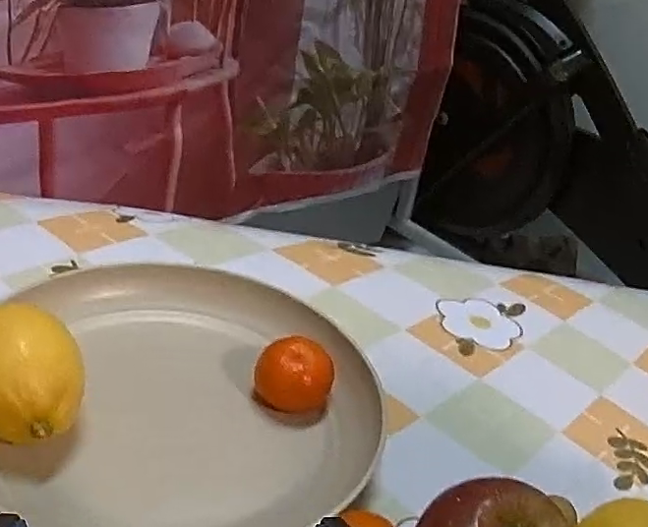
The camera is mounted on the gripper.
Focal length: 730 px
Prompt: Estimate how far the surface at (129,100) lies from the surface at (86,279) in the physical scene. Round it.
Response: Roughly 58 centimeters in a straight line.

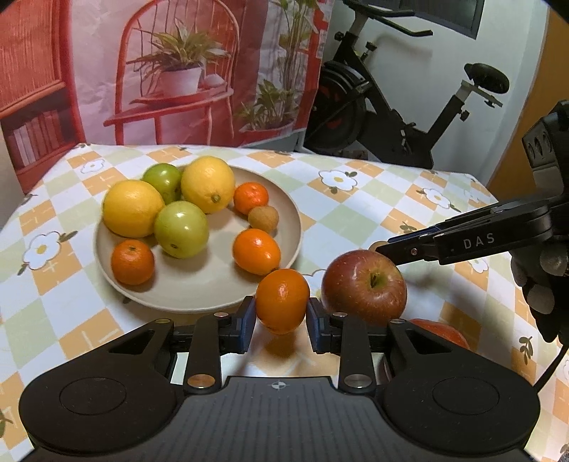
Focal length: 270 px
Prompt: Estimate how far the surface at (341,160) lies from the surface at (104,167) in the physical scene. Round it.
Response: Roughly 38 centimeters in a straight line.

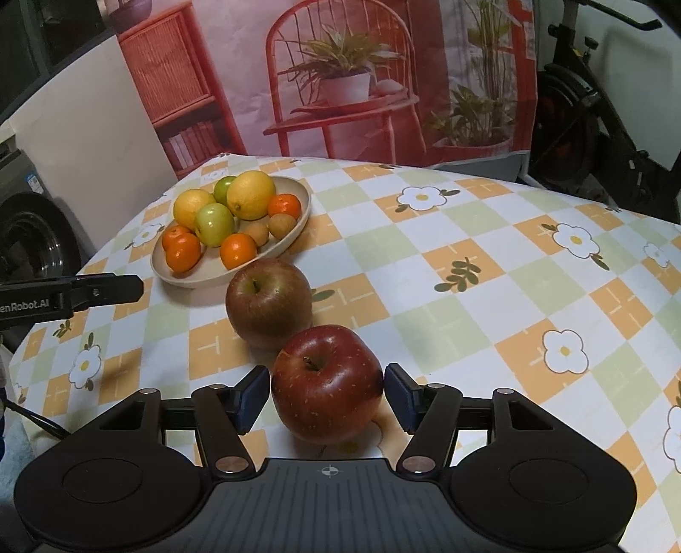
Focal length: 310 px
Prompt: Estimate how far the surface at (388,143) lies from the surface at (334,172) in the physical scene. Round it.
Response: Roughly 56 centimeters in a straight line.

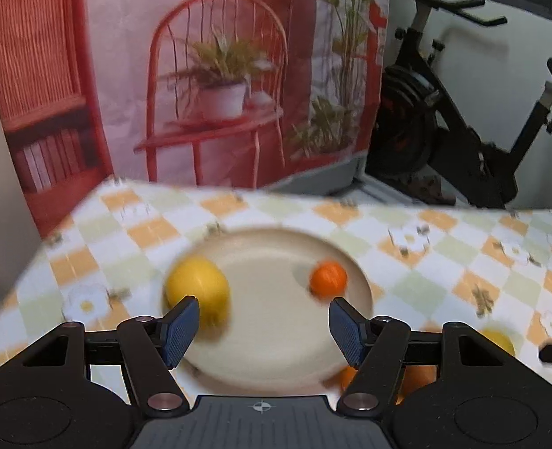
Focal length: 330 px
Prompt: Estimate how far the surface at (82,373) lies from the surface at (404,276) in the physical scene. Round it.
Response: Roughly 36 centimeters in a straight line.

